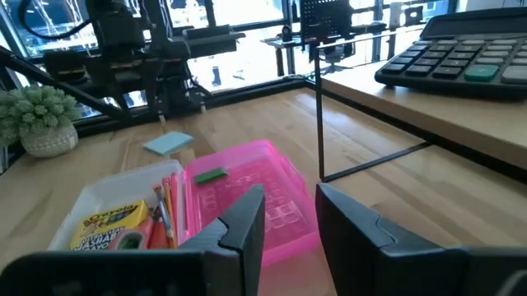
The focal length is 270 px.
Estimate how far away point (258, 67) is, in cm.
326.7
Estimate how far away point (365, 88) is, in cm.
25.0
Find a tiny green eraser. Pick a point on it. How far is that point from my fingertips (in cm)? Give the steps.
Where the fingertips would meet: at (294, 194), depth ≈ 10.9 cm
Tiny green eraser: at (209, 176), depth ≈ 40.1 cm
Ahead = object depth - fingertip depth = 40.1 - 10.9 = 29.2 cm
Right of the fingertips ≈ -9.9 cm
Down from the fingertips ≈ 2.3 cm
Straight-line distance = √(ahead² + right² + down²) = √(29.2² + (-9.9)² + 2.3²) = 30.9 cm
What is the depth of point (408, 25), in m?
2.95
